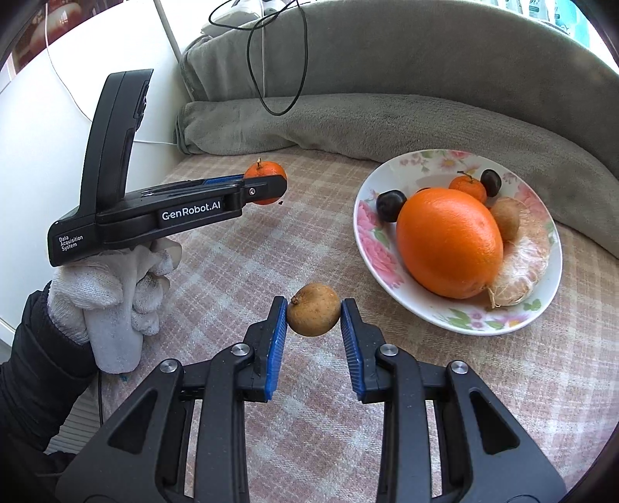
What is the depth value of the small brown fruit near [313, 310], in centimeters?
10.6 centimetres

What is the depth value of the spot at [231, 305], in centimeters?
18.6 centimetres

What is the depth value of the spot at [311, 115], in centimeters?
24.9 centimetres

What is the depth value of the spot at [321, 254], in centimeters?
20.0 centimetres

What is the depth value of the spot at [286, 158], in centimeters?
30.0 centimetres

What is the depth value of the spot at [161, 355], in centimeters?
16.3 centimetres

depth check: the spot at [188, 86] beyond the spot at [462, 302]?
yes

